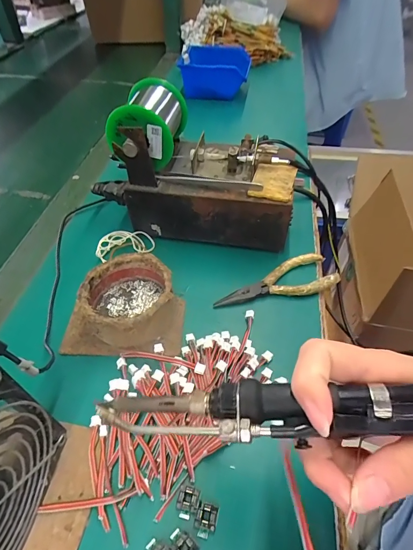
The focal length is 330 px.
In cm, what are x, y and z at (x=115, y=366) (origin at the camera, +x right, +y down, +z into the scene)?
(-8.0, 8.0, 29.1)

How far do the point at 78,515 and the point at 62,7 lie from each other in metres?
1.414

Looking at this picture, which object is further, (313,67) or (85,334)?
(313,67)

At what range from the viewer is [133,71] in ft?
3.175

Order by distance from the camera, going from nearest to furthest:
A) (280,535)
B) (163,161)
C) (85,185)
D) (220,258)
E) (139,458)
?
(280,535), (139,458), (163,161), (220,258), (85,185)

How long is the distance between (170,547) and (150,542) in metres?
0.015

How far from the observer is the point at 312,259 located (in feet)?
1.199

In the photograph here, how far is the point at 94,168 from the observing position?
486mm

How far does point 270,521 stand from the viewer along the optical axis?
0.219 m

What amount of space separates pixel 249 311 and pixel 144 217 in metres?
0.162

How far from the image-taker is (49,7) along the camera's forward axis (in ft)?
3.572

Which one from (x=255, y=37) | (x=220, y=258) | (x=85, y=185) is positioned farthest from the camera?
(x=255, y=37)

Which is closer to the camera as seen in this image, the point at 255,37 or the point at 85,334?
the point at 85,334

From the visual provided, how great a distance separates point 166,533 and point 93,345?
0.157 m

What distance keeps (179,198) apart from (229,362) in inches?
6.89

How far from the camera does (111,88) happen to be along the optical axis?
2.515ft

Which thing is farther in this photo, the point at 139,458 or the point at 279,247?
the point at 279,247

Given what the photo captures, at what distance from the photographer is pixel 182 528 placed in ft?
0.712

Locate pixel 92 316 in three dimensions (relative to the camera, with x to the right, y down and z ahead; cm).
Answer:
(-9.6, 3.5, 28.0)

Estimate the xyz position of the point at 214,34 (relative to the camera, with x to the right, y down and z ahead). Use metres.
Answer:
(0.018, -0.562, 0.779)

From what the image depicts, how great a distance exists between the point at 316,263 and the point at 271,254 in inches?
2.02

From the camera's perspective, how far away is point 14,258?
392mm

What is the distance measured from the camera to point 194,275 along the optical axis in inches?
16.38
